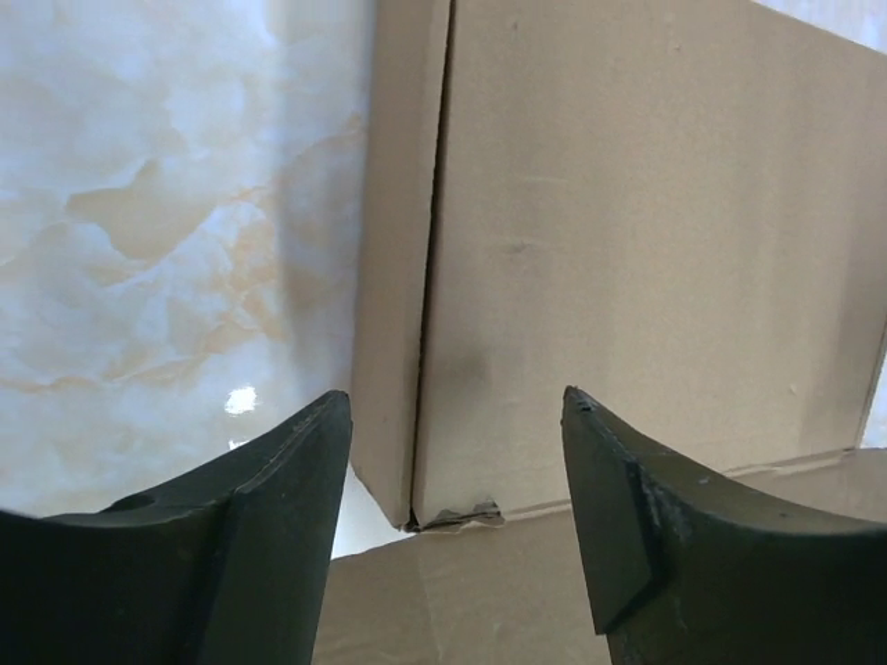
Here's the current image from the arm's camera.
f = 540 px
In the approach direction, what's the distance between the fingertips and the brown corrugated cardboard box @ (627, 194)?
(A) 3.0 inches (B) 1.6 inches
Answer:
A
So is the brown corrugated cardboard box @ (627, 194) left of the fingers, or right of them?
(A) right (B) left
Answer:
A
